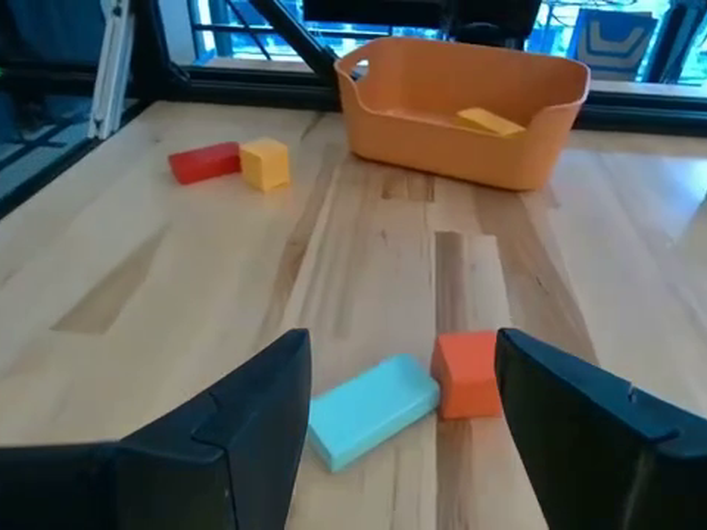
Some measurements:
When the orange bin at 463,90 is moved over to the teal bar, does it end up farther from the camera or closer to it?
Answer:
Closer
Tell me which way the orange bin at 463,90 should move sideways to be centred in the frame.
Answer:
Left
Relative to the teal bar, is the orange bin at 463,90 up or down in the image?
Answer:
Up
